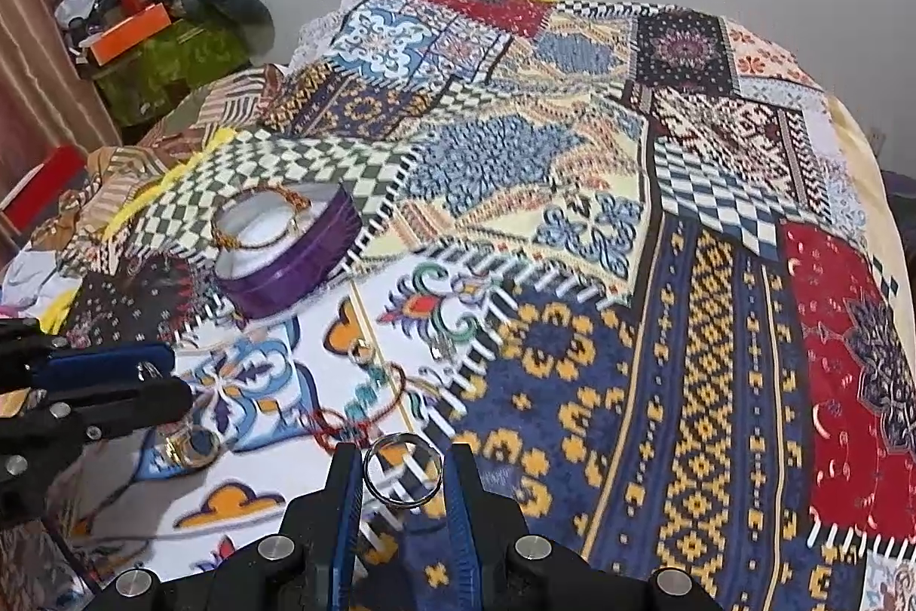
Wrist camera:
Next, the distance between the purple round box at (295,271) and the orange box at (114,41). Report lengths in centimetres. It's about 148.9 cm.
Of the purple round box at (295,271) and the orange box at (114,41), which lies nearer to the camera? The purple round box is the nearer one.
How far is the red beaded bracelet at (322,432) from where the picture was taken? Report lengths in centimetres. The red beaded bracelet at (322,432) sits about 17.4 cm away.
